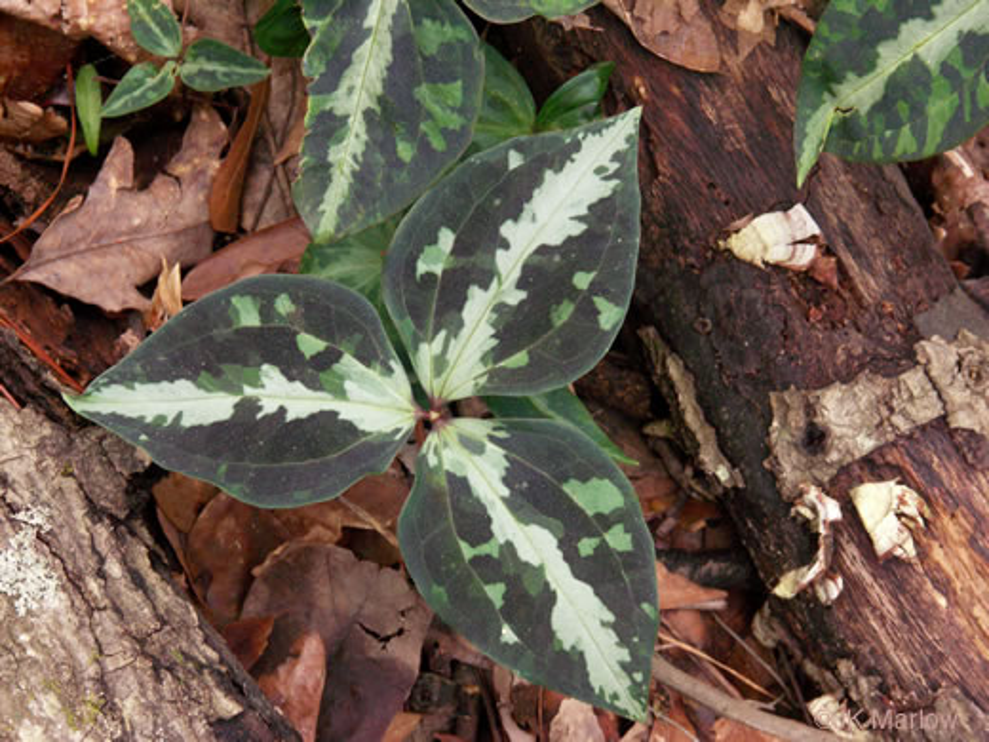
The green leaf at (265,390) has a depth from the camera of 284 mm.
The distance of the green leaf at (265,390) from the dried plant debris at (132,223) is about 79 mm.
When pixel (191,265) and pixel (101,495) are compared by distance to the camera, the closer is pixel (101,495).
